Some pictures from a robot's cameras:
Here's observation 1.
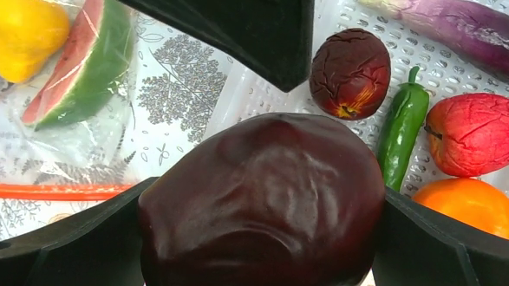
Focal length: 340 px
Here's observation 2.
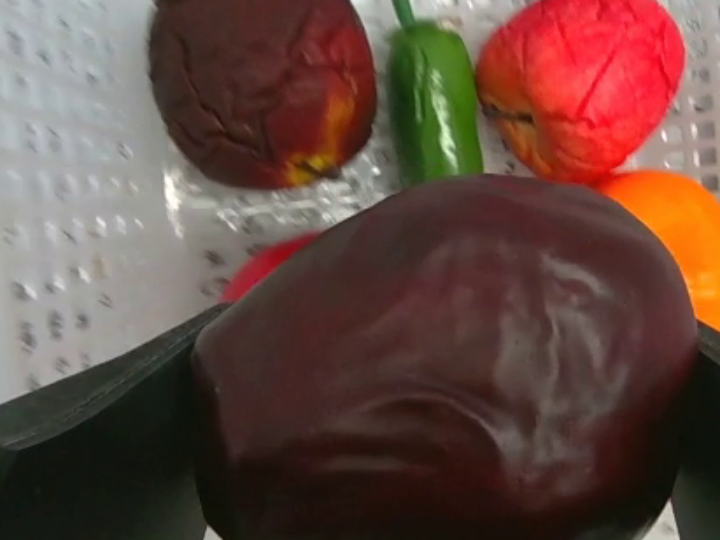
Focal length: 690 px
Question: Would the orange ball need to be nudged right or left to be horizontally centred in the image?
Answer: left

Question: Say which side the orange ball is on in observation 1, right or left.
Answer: right

